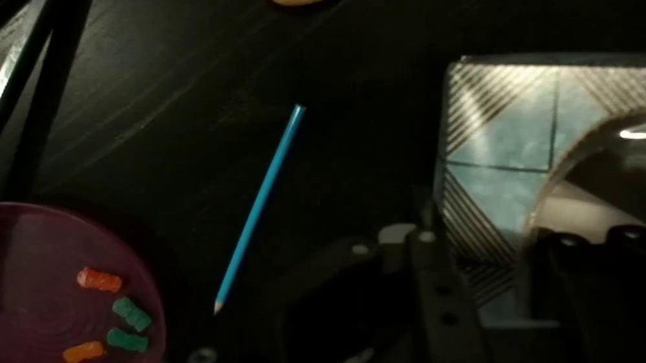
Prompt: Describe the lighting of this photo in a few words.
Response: Dim, with deep shadows

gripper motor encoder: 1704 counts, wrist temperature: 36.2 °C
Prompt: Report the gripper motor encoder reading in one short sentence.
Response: The gripper motor encoder reads 1704 counts.

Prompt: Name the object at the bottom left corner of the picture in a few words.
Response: A dark purple plate or bowl

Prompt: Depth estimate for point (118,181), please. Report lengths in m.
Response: 0.343 m

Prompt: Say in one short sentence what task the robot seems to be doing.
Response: The gripper seems to be moving over a dark tabletop, perhaps to pick up one of the items on it.

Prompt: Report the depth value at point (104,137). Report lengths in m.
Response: 0.332 m

